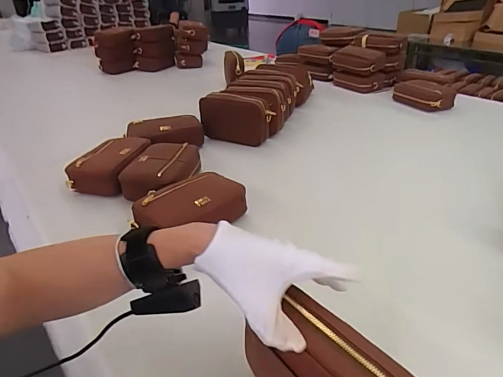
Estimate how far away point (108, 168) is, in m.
0.81
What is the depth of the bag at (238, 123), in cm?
101.8
